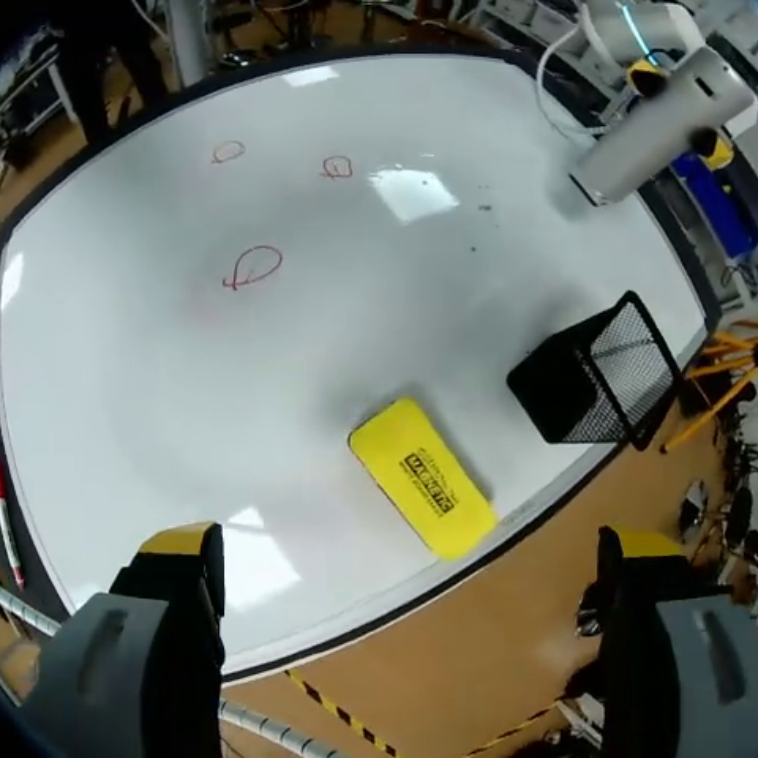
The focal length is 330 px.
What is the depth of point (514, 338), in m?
0.263
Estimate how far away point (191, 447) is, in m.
0.196
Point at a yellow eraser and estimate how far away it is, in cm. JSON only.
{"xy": [397, 442], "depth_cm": 20.3}
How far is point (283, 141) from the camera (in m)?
0.247
